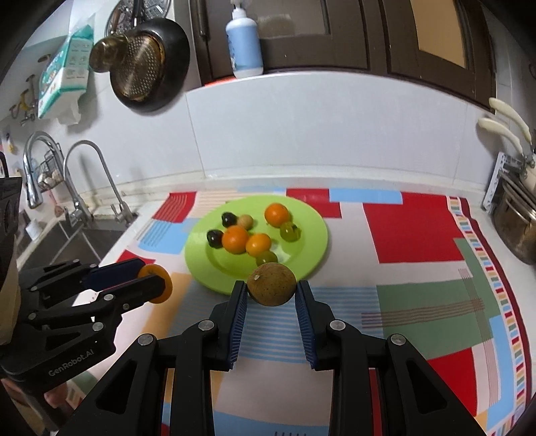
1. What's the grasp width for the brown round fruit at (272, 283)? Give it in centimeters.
2.6 cm
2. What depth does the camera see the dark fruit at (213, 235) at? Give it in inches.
11.9 in
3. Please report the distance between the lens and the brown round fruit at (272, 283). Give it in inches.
4.2 in
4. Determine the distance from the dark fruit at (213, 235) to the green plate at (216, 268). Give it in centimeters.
5.5 cm
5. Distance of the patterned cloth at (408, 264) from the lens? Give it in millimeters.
250 mm
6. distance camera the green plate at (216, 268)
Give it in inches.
10.9 in
